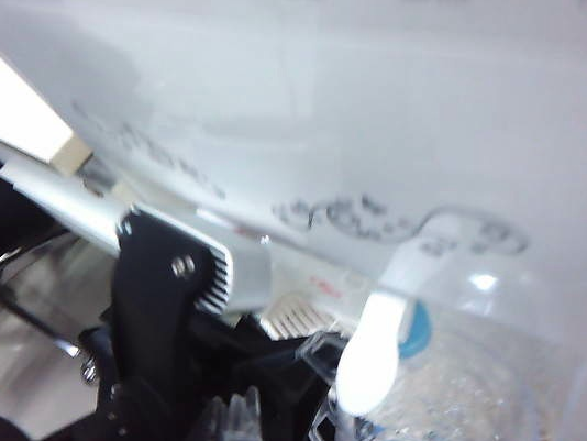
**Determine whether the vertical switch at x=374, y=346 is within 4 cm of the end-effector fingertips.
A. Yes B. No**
B

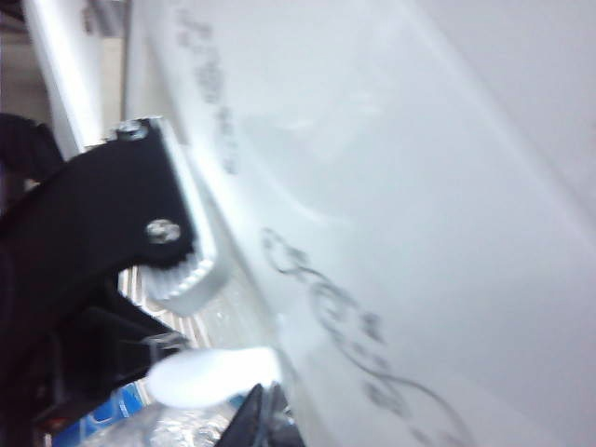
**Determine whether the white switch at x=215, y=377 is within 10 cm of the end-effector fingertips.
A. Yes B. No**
A

